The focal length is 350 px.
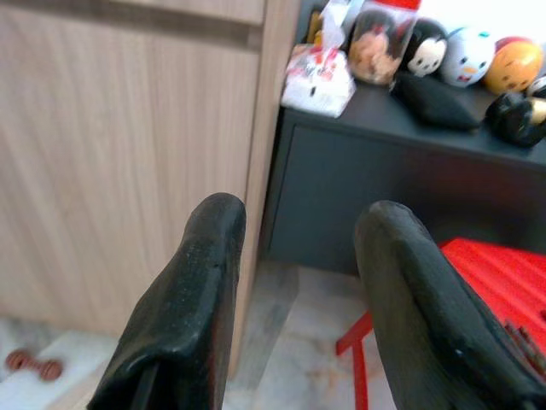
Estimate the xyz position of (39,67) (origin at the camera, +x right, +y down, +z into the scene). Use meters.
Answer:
(-0.230, -0.132, 0.336)

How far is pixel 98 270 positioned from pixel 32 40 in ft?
1.150

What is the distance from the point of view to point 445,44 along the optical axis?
2.419 ft

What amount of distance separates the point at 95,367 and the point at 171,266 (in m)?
0.831

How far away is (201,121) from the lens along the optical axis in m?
0.355

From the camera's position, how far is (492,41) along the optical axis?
734 millimetres

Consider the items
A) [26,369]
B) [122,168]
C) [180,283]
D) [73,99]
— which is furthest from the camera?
[26,369]

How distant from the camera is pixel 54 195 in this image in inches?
17.73

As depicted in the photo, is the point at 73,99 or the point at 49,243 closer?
the point at 73,99

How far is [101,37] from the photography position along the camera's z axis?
1.017 feet

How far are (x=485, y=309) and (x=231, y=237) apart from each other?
0.176 ft

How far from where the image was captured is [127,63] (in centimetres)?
32.3

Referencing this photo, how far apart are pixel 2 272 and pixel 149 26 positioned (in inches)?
21.03

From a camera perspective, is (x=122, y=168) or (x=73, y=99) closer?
(x=73, y=99)

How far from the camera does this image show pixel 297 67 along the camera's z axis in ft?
1.646

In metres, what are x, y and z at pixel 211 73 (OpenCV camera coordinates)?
(-0.060, -0.120, 0.320)

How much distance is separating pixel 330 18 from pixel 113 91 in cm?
31.9

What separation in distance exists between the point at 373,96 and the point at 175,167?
0.398m

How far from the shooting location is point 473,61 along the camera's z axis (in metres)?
0.728

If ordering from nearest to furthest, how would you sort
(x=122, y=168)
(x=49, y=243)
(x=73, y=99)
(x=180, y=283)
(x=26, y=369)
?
(x=180, y=283), (x=73, y=99), (x=122, y=168), (x=49, y=243), (x=26, y=369)

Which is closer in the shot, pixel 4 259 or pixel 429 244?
pixel 429 244

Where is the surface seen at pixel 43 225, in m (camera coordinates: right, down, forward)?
(-0.332, 0.032, 0.494)

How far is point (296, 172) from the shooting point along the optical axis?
587mm
